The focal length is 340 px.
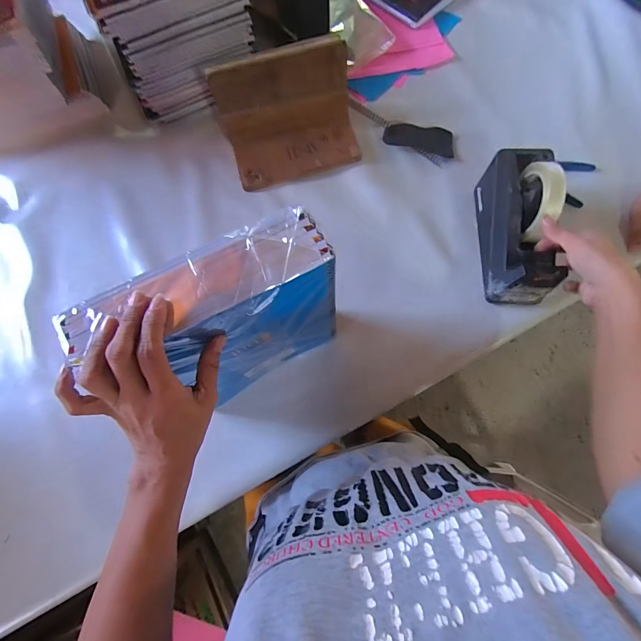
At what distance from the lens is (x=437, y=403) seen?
1.214 metres

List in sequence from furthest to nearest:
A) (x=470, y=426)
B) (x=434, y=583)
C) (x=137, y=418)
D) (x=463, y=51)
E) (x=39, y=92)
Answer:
(x=470, y=426), (x=463, y=51), (x=39, y=92), (x=137, y=418), (x=434, y=583)

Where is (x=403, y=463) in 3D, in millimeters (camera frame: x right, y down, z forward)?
(77, 131, 309)

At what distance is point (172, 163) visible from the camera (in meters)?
0.576

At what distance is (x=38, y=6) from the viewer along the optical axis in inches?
20.55

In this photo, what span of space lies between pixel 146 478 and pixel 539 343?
4.404ft

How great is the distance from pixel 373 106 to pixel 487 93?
0.202 m

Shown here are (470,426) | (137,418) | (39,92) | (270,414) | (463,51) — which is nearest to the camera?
(137,418)

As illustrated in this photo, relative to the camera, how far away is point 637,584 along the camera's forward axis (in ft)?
0.574

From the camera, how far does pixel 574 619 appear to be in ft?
0.522

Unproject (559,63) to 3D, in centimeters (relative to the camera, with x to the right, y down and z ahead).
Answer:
(42.5, -45.7, 59.7)

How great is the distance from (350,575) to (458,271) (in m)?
0.425

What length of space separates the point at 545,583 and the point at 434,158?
0.571 m

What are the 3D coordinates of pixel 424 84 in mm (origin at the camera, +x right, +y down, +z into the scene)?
(189, -426, 606)

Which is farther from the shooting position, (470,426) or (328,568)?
(470,426)

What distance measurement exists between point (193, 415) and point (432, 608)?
8.00 inches

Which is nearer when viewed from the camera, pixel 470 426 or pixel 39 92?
pixel 39 92

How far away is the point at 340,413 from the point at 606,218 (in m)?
0.516

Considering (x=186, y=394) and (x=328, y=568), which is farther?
(x=186, y=394)

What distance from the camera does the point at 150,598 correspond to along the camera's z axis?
26.4cm

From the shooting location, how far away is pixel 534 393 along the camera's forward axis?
48.31 inches

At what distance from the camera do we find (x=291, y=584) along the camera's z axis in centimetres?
20.8

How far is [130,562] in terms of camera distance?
267 millimetres
